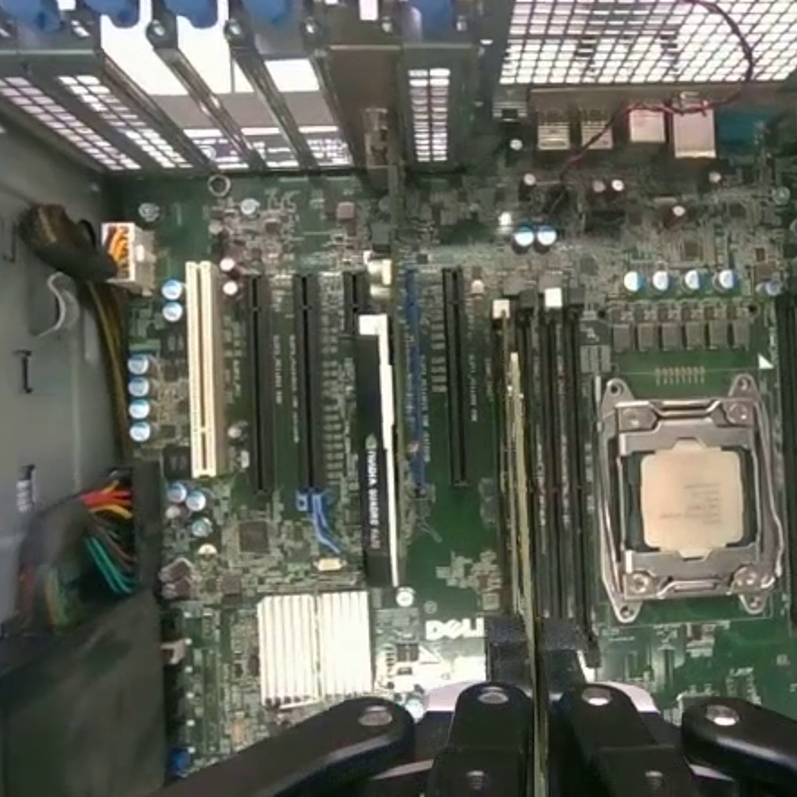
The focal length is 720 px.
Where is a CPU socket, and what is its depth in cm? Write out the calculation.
Pixel: (689, 517)
Endpoints: (686, 400), (694, 596)
Apparent size = √((694 − 686)² + (596 − 400)²) = 196 px
Physical size ≈ 8.2 cm
Distance from the camera = focal length × physical size / apparent size = 720 × 8.2 / 196 = 30.1 cm
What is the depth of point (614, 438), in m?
0.301
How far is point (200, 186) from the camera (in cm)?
29.7
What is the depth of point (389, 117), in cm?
23.7
